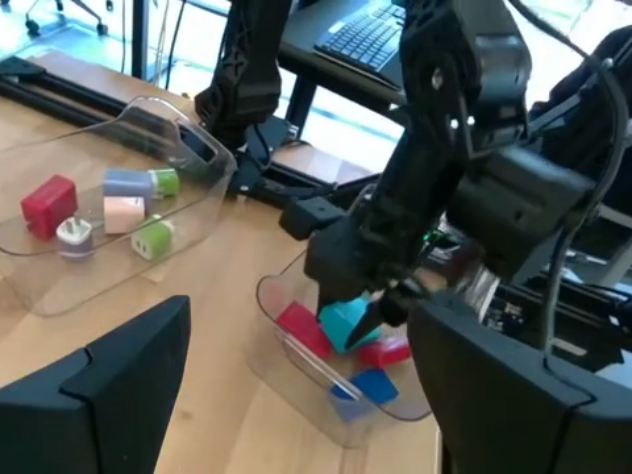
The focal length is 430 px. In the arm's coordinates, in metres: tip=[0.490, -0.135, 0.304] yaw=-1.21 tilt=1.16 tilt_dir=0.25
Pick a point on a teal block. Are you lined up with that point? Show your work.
Teal block: at (340, 315)
Going straight down, the gripper lands: below the image
Error right in the image ~ 0.131 m
Error up in the image ~ 0.183 m
Image right, in the arm's axes = (cos(yaw), sin(yaw)) = (cos(-1.21), sin(-1.21)) = (0.353, -0.936)
Image up, in the arm's axes = (-sin(yaw), cos(yaw)) = (0.936, 0.353)
Move = error right * image right + error up * image up = 0.131 * (0.353, -0.936) + 0.183 * (0.936, 0.353) = (0.218, -0.058) m
Goal = tip + move = (0.490, -0.135) + (0.218, -0.058) = (0.708, -0.193) m
Distance to move = sqrt(0.218**2 + (-0.058)**2) = 0.226 m
Lined up (within 0.02 m)? 0.226 >= 0.02, so no
